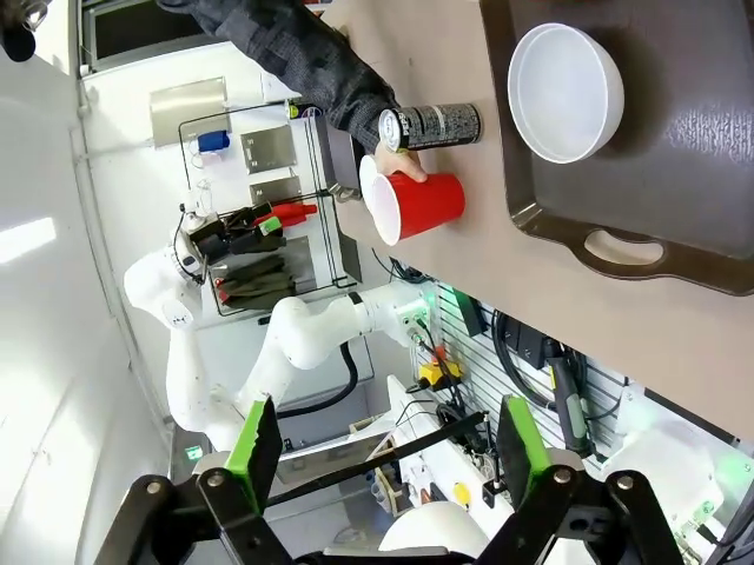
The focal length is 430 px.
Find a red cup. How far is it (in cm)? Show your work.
Position in the image: (407, 208)
Edges: (405, 175), (428, 229)
Span in pixels = √((428 - 405)² + (229 - 175)²) = 59 px
Real span ≈ 7.8 cm
Distance from the camera = focal length · real span / span in pixels = 430 · 7.8 / 59 = 56.8 cm
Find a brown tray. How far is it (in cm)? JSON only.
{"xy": [668, 183], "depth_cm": 26.8}
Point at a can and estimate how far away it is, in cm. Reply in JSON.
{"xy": [451, 124], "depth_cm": 45.9}
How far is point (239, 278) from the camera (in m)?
4.351
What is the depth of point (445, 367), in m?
1.031
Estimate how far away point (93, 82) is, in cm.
345.3
